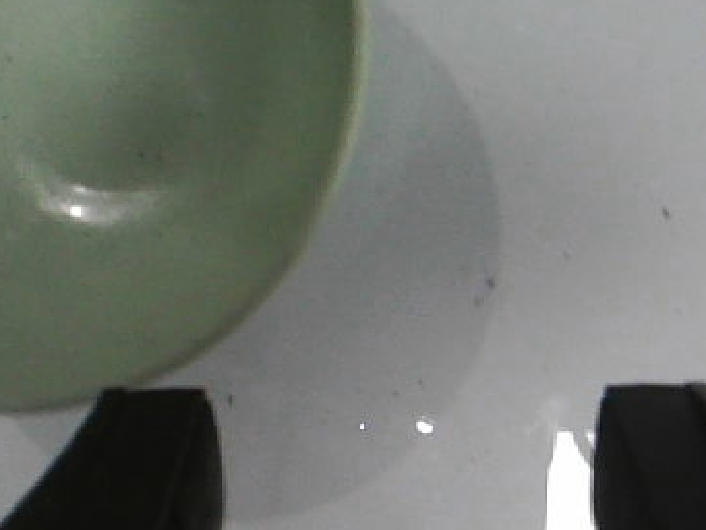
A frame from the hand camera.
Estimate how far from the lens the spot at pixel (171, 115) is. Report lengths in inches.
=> I'd say 9.1 in.
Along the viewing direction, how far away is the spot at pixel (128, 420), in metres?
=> 0.103 m or so.
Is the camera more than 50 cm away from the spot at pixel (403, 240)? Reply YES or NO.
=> NO
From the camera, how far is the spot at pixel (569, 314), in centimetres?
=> 22.3 cm.
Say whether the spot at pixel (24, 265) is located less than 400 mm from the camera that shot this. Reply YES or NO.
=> YES
